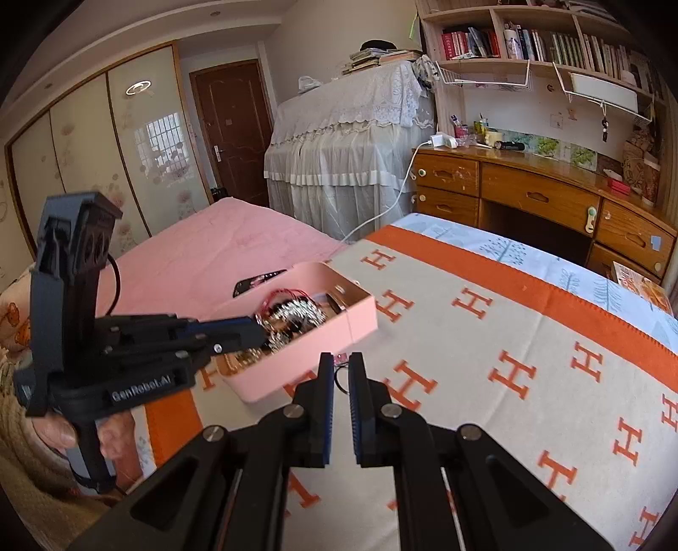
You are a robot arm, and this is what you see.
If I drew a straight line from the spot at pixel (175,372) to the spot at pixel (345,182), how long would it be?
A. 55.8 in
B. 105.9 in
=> A.
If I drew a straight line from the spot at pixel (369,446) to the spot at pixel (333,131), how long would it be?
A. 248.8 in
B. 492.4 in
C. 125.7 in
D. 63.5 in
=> D.
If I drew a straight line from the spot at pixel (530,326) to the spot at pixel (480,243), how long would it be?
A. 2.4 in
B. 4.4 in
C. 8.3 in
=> C.
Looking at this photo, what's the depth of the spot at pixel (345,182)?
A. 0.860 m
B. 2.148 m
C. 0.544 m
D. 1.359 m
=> D.
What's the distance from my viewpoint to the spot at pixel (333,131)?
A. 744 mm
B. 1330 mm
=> B.
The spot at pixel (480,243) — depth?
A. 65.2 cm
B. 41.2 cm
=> B.
